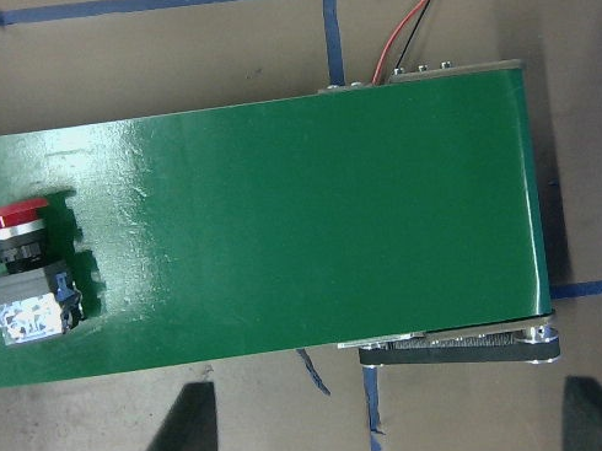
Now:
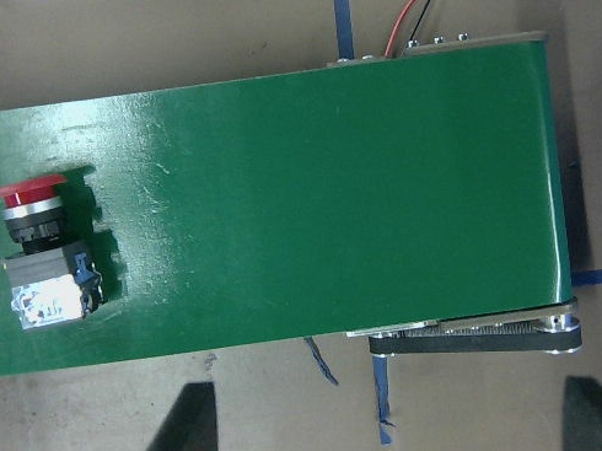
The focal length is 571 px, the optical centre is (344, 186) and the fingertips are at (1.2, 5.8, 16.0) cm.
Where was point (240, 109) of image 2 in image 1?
[222, 136]
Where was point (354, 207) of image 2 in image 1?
[338, 225]
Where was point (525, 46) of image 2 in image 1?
[504, 73]
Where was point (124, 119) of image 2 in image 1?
[104, 146]
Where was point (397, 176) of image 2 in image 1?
[381, 196]
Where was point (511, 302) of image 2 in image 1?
[493, 314]
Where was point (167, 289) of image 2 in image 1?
[144, 306]
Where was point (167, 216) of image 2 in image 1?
[145, 237]
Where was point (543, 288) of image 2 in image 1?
[523, 300]
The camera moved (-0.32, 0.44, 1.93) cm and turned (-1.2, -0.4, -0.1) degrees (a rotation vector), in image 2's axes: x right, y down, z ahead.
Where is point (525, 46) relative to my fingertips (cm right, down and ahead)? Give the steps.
Match in image 1: (504, 73)
Lens distortion: small
Without the rotation = (504, 73) rotated by (1.2, 0.4, 0.1) degrees = (509, 61)
Shift in x = 509 − 525 = -16 px
Pixels from centre = 509 − 344 = 165 px
Depth = (focal length × move right − pixels from centre × move ahead) ÷ shift = (571 × (-0.32) − 165 × 1.93) ÷ (-16) = (-182.72 − 318.45) ÷ (-16) = -501.17 ÷ (-16) = 31.3 cm
Right of the camera = (x − centre x) × depth ÷ focal length = (525 − 344) × 31.3 ÷ 571 = 9.9 cm
Down from the camera = (y − centre y) × depth ÷ focal length = (46 − 186) × 31.3 ÷ 571 = -7.7 cm
Offset = (right, down, depth) − fingertips = (9.9, -7.7, 31.3) − (1.2, 5.8, 16.0) = (8.7, -13.5, 15.3) cm
Between the fingers? no
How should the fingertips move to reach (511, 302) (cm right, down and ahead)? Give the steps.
Match in image 1: (493, 314)
Lens distortion: small
Without the rotation = (493, 314) rotated by (1.2, 0.4, 0.1) degrees = (496, 302)
Shift in x = 496 − 511 = -15 px
Pixels from centre = 496 − 344 = 152 px
Depth = (focal length × move right − pixels from centre × move ahead) ÷ shift = (571 × (-0.32) − 152 × 1.93) ÷ (-15) = (-182.72 − 293.36) ÷ (-15) = -476.08 ÷ (-15) = 31.7 cm
Right of the camera = (x − centre x) × depth ÷ focal length = (511 − 344) × 31.7 ÷ 571 = 9.3 cm
Down from the camera = (y − centre y) × depth ÷ focal length = (302 − 186) × 31.7 ÷ 571 = 6.4 cm
Offset = (right, down, depth) − fingertips = (9.3, 6.4, 31.7) − (1.2, 5.8, 16.0) = (8.1, 0.6, 15.7) cm
Between the fingers? no
